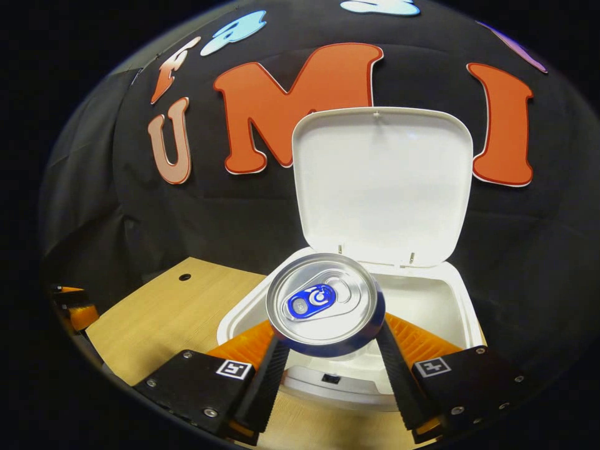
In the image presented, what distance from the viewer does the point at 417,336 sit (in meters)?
0.084

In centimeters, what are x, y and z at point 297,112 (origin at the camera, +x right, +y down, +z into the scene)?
(-1.3, -21.7, 29.2)

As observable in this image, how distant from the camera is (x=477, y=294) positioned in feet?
1.177

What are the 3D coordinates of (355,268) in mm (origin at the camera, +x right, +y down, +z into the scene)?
(29, 26, 101)

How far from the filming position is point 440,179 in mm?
147

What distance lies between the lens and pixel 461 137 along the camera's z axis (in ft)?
0.383

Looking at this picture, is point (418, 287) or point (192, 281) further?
point (192, 281)

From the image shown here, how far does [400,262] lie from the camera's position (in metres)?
0.203

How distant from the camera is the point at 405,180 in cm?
16.6

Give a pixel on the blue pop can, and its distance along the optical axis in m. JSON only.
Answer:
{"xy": [324, 303], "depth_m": 0.094}

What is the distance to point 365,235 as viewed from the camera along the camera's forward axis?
0.212m

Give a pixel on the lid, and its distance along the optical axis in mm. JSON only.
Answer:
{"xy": [381, 184], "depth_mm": 180}

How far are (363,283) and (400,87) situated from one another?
12.92 inches

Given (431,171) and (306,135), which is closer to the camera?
(431,171)

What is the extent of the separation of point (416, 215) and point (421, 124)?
0.338 feet

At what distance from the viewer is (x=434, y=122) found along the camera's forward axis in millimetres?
125

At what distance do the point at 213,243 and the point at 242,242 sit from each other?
146mm

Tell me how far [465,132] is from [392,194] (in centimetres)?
10.4
